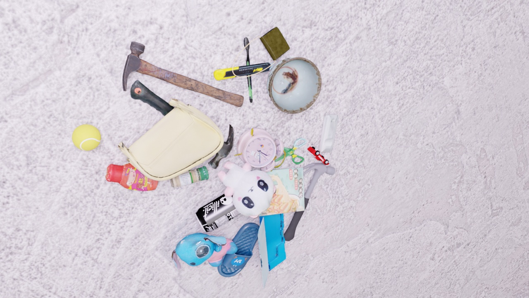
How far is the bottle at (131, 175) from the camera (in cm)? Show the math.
Edge pixels: (107, 168), (156, 187)
True span across the line of sight ≈ 14.4 cm
Span in the image = sqrt((156 - 107)^2 + (187 - 168)^2) = 53 px
Focal length ≈ 380 px
Distance = focal length * true span / span in the image = 380 * 14.4 / 53 = 103.2 cm
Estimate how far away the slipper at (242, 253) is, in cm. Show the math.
Edge pixels: (255, 223), (225, 276)
True span across the line of sight ≈ 20.6 cm
Span in the image = sqrt((255 - 225)^2 + (276 - 223)^2) = 61 px
Distance = focal length * true span / span in the image = 380 * 20.6 / 61 = 128.3 cm
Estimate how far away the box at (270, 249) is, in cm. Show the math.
Edge pixels: (260, 216), (264, 285)
True span across the line of sight ≈ 23.4 cm
Span in the image = sqrt((264 - 260)^2 + (285 - 216)^2) = 69 px
Distance = focal length * true span / span in the image = 380 * 23.4 / 69 = 128.9 cm
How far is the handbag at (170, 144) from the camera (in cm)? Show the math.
Edge pixels: (140, 172), (207, 116)
True span across the line of sight ≈ 22.9 cm
Span in the image = sqrt((207 - 140)^2 + (172 - 116)^2) = 87 px
Distance = focal length * true span / span in the image = 380 * 22.9 / 87 = 100.0 cm
